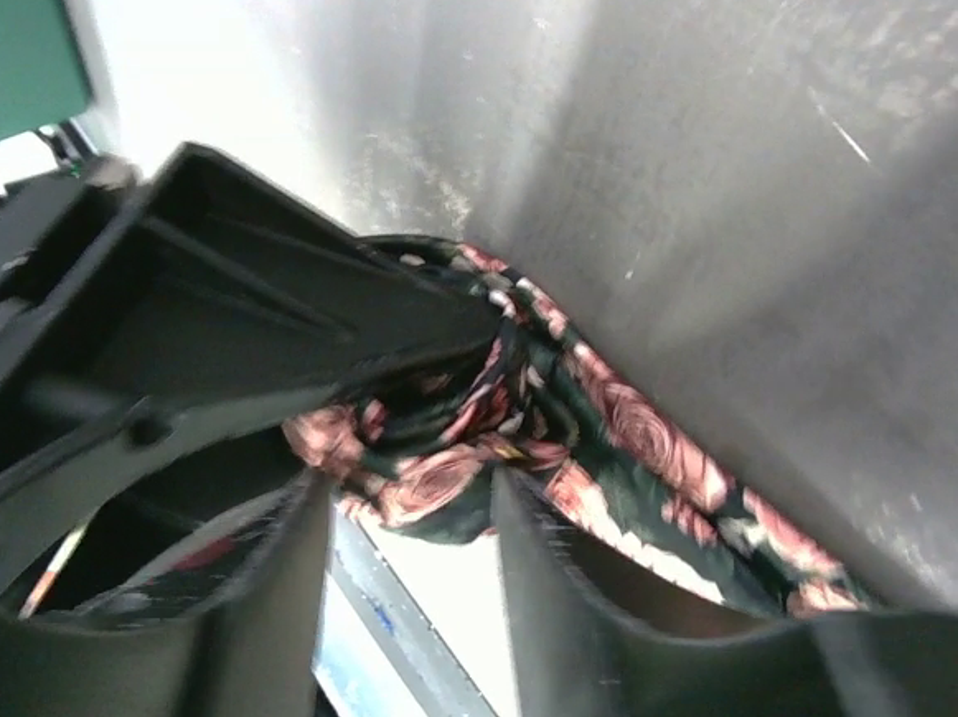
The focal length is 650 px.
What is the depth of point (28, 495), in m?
0.10
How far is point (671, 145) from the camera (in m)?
0.10
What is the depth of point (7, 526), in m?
0.10
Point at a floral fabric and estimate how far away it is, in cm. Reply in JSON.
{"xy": [541, 407], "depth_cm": 14.6}
